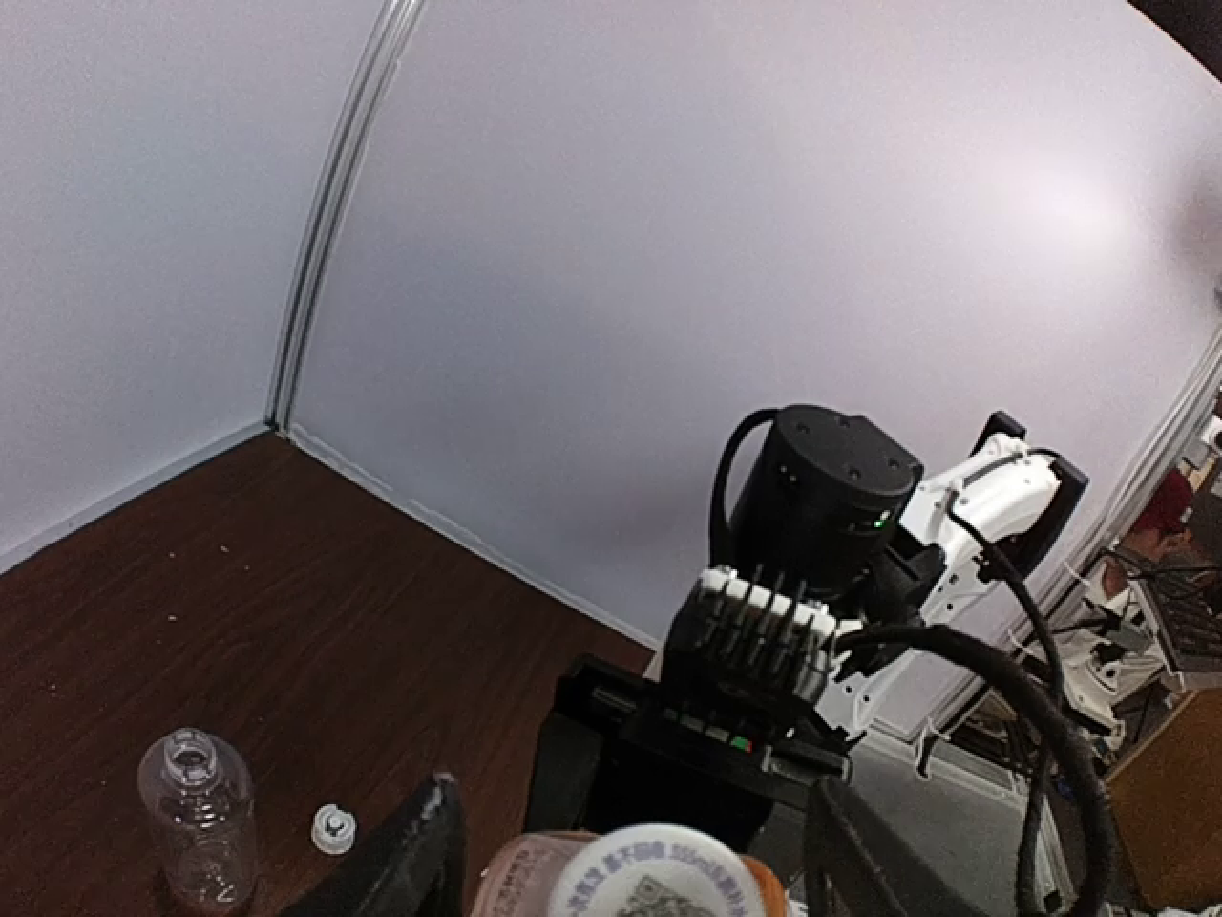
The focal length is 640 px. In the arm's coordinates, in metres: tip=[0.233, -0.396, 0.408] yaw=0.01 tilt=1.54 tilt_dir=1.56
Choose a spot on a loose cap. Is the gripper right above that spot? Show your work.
Loose cap: pixel (335, 828)
Spot straight below the gripper: below the picture
Error right in the picture ≈ -0.075 m
Error up in the picture ≈ 0.174 m
Picture right, in the arm's axes = (cos(yaw), sin(yaw)) = (cos(0.01), sin(0.01)) = (1.000, 0.010)
Picture up, in the arm's axes = (-sin(yaw), cos(yaw)) = (-0.010, 1.000)
Move = error right × picture right + error up × picture up = -0.075 × (1.000, 0.010) + 0.174 × (-0.010, 1.000) = (-0.077, 0.173) m
Goal = tip + move = (0.233, -0.396) + (-0.077, 0.173) = (0.156, -0.223) m
Length of the move = √((-0.077)² + 0.173²) = 0.189 m
Lined up (within 0.02 m)? 0.189 ≥ 0.02, so no
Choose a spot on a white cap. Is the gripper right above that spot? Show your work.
White cap: pixel (657, 881)
Spot straight below the gripper: below the picture
Error right in the picture ≈ -0.002 m
Error up in the picture ≈ -0.021 m, after correcting for the viewing angle (in raw pixels, the point is above the landing spot)
Picture right, in the arm's axes = (cos(yaw), sin(yaw)) = (cos(0.01), sin(0.01)) = (1.000, 0.010)
Picture up, in the arm's axes = (-sin(yaw), cos(yaw)) = (-0.010, 1.000)
Move = error right × picture right + error up × picture up = -0.002 × (1.000, 0.010) + (-0.021) × (-0.010, 1.000) = (-0.002, -0.021) m
Goal = tip + move = (0.233, -0.396) + (-0.002, -0.021) = (0.231, -0.417) m
Length of the move = √((-0.002)² + (-0.021)²) = 0.021 m
Lined up (within 0.02 m)? 0.021 ≥ 0.02, so no
